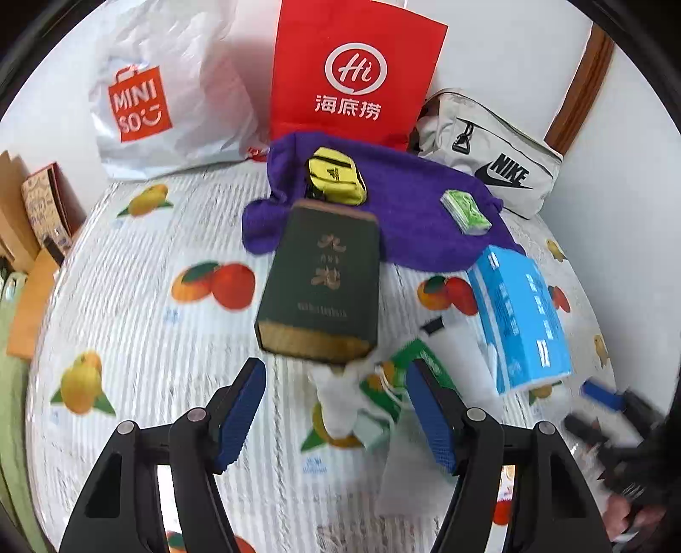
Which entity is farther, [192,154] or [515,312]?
[192,154]

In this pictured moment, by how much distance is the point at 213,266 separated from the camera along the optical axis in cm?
23.5

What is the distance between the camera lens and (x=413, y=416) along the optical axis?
0.509 ft

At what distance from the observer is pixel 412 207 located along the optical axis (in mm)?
338

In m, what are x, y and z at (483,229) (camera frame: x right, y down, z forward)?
(0.215, -0.097, 0.328)

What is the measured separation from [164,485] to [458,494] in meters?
0.20

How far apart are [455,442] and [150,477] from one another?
0.10 meters

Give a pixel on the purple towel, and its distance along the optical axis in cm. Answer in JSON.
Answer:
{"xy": [408, 204], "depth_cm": 34.0}

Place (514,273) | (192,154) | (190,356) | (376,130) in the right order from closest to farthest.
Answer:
(190,356) → (514,273) → (192,154) → (376,130)

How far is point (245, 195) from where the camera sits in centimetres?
29.5

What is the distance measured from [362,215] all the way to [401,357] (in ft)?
0.40

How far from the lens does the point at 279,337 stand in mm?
170

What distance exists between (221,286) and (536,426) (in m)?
0.25

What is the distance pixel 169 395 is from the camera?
16.5 centimetres

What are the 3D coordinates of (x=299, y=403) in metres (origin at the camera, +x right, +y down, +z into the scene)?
(-0.028, 0.082, 0.187)

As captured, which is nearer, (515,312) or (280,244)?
(280,244)

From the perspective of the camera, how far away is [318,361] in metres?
0.20

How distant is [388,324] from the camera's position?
0.24m
